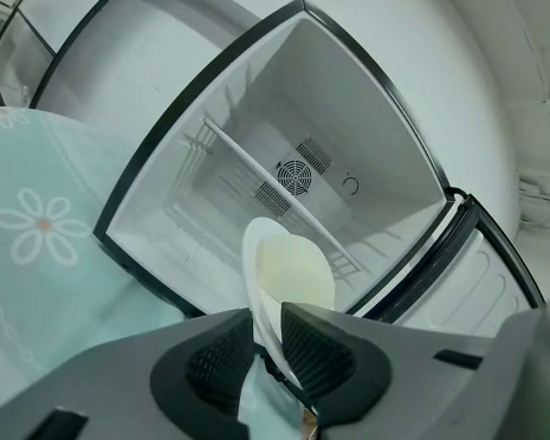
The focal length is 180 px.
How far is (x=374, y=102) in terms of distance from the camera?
212mm

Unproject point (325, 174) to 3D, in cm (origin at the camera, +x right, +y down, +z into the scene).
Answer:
(12.3, -11.0, 41.6)

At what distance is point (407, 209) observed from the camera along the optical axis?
0.298 m

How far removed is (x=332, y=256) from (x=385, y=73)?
1.132ft

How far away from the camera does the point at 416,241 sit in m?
0.251

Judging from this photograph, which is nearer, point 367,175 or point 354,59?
point 354,59

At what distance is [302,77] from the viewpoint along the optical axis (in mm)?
267

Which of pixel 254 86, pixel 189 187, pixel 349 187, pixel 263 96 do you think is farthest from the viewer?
pixel 349 187

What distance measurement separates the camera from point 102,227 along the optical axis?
198 mm

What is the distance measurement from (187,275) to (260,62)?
13.34 inches

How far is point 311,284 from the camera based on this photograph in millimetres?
156

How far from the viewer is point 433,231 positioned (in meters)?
0.250

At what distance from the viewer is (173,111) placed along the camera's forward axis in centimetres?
17.1

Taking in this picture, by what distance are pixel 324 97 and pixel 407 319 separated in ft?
1.285

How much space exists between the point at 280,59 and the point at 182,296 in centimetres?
39.5

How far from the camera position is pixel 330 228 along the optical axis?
44.7 cm

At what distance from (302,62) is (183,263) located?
390mm

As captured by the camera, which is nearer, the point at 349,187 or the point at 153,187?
the point at 153,187

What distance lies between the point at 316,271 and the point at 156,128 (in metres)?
0.238

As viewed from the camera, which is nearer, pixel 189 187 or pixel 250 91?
pixel 250 91

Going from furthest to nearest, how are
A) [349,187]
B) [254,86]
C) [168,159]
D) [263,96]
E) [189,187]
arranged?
[349,187]
[189,187]
[263,96]
[254,86]
[168,159]

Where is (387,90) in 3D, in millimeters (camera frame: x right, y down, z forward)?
(154, -175, 188)

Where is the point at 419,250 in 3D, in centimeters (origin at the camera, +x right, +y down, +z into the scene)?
(24.4, 5.2, 25.5)
